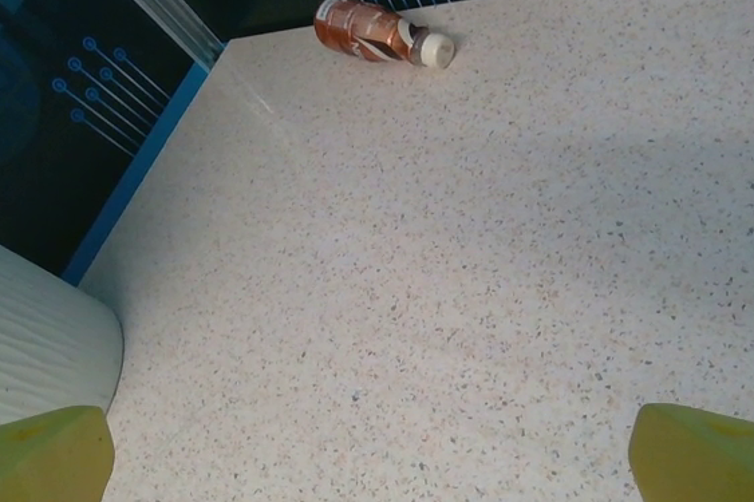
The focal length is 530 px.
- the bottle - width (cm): 4.9
